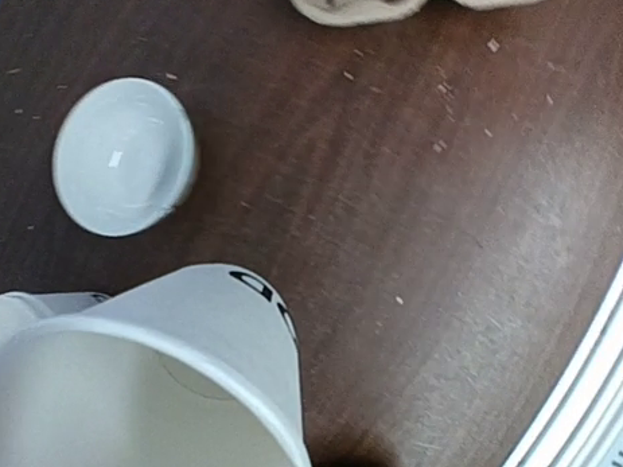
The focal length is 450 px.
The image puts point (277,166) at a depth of 0.355 m.
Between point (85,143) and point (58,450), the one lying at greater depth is point (85,143).
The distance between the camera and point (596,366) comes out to 0.321 m.
